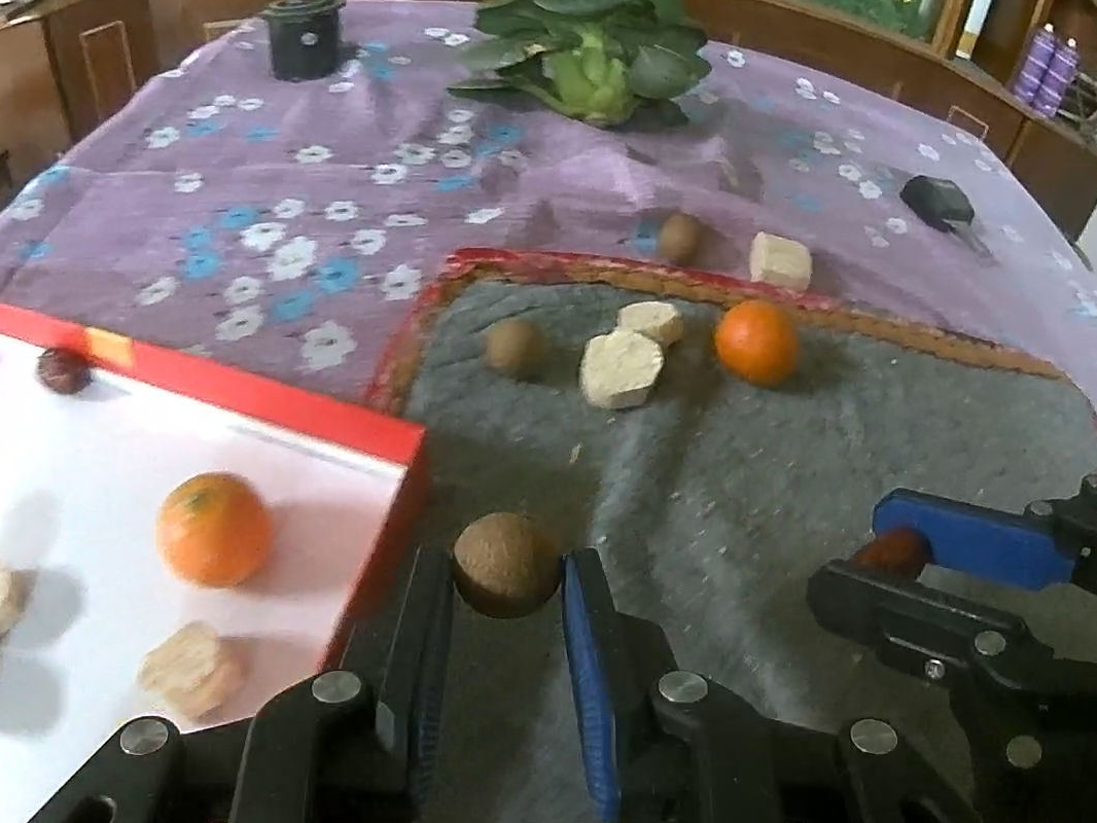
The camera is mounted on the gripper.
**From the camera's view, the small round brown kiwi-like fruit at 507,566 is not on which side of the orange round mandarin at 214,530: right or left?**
Left.

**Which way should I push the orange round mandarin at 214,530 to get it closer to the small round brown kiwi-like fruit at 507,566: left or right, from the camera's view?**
Right.

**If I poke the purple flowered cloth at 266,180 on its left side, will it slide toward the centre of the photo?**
Yes.

